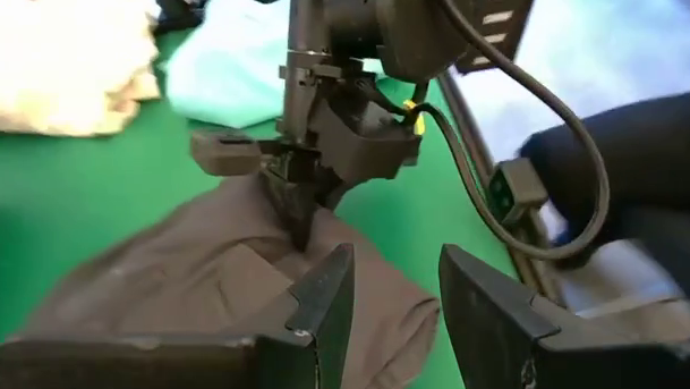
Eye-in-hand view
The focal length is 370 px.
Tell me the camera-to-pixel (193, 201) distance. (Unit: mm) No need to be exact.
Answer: 328
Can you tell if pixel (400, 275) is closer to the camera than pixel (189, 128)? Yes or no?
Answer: Yes
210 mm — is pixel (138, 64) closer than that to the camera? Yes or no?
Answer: No
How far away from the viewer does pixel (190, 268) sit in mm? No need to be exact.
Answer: 288
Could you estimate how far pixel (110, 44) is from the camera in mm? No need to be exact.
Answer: 480
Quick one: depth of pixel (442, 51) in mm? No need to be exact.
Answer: 195
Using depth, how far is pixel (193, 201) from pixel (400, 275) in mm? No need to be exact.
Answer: 193
